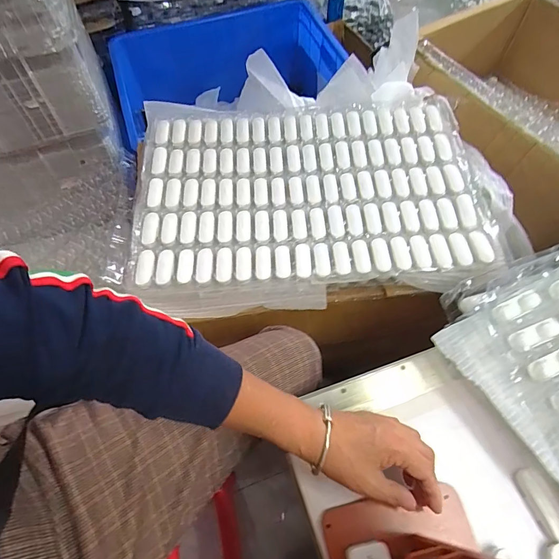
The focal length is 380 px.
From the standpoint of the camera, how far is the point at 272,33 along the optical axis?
1163 millimetres

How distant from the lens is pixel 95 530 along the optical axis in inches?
13.24

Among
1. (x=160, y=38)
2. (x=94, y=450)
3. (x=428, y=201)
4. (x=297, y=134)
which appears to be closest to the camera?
(x=94, y=450)

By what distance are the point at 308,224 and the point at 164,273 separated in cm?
25.0

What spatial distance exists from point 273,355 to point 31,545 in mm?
281

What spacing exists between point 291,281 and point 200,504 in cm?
31.2

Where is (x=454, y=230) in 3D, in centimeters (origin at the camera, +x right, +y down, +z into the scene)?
(28.3, -7.8, 61.4)

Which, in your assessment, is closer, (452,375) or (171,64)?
(452,375)

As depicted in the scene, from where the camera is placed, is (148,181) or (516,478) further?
(148,181)

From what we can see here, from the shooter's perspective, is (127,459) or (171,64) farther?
(171,64)

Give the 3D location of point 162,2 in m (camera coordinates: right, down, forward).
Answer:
(-0.320, -0.754, 1.034)

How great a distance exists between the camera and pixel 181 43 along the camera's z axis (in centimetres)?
112.7

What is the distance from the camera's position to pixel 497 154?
82.3cm

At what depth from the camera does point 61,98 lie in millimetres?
702

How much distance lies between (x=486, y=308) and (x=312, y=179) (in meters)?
0.382

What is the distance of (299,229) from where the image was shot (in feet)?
2.088

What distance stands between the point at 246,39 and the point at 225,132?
631 mm

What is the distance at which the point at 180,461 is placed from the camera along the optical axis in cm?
39.6

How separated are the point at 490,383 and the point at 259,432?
24.2 cm

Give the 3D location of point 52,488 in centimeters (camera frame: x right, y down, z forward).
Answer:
(-20.1, 18.5, 33.8)

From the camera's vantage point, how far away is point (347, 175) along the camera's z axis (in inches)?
27.00

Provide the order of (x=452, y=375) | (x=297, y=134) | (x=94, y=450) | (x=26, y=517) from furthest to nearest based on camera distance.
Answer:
(x=297, y=134)
(x=452, y=375)
(x=94, y=450)
(x=26, y=517)

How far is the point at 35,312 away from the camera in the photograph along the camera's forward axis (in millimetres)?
236
